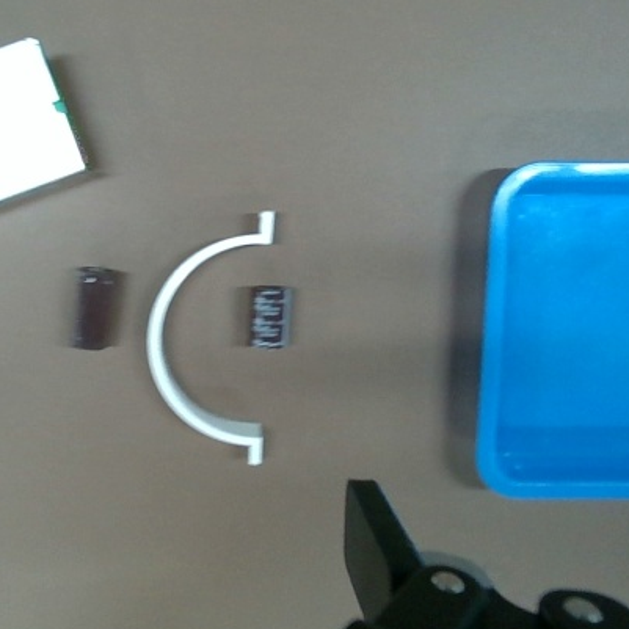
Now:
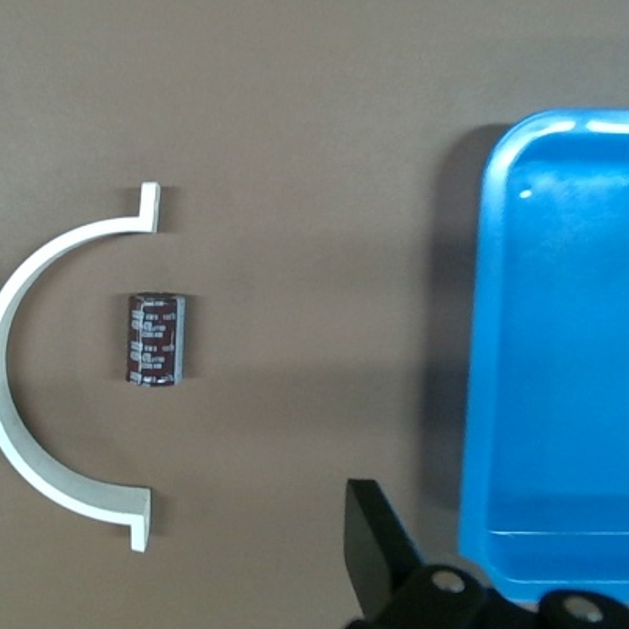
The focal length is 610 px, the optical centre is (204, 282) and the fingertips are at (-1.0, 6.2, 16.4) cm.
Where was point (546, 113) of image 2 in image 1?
[535, 164]
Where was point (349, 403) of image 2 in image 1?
[399, 363]
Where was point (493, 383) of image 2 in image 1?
[499, 347]
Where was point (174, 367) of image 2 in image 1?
[283, 336]
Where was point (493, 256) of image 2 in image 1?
[499, 260]
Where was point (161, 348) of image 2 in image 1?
[276, 322]
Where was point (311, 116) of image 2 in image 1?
[372, 164]
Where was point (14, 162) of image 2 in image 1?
[170, 196]
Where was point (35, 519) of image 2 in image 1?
[182, 441]
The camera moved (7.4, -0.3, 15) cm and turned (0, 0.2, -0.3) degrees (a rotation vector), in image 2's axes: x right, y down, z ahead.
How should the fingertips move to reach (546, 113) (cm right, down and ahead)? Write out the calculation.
Same point in image 1: (535, 164)
Lens distortion: small
With the camera's turn undone = (535, 164) rotated by (0, -0.2, 0.3) degrees = (533, 166)
Parallax in y = 166 − 113 = 53 px
Pixels from centre = 166 − 282 = -116 px
Depth = (focal length × move down − pixels from centre × move ahead) ÷ parallax = (610 × (-0.3) − (-116) × 15) ÷ 53 = (-183 − (-1740)) ÷ 53 = 1557 ÷ 53 = 29.4 cm
Right of the camera ≈ 16.7 cm
Down from the camera ≈ -8.2 cm
Offset = (right, down, depth) − fingertips = (16.7, -8.2, 29.4) − (-1.0, 6.2, 16.4) = (17.7, -14.4, 13.0) cm
Between the fingers? no
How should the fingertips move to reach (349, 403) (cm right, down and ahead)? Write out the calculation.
Same point in image 1: (399, 363)
Lens distortion: small
With the camera's turn undone = (399, 363) rotated by (0, -0.2, 0.3) degrees = (396, 364)
Parallax in x = 396 − 349 = 47 px
Pixels from centre = 396 − 204 = 192 px
Depth = (focal length × move right − pixels from centre × move ahead) ÷ parallax = (610 × 7.4 − 192 × 15) ÷ 47 = (4514 − 2880) ÷ 47 = 1634 ÷ 47 = 34.8 cm
Right of the camera = (x − centre x) × depth ÷ focal length = (349 − 204) × 34.8 ÷ 610 = 8.3 cm
Down from the camera = (y − centre y) × depth ÷ focal length = (403 − 282) × 34.8 ÷ 610 = 6.9 cm
Offset = (right, down, depth) − fingertips = (8.3, 6.9, 34.8) − (-1.0, 6.2, 16.4) = (9.3, 0.7, 18.4) cm
Between the fingers? no
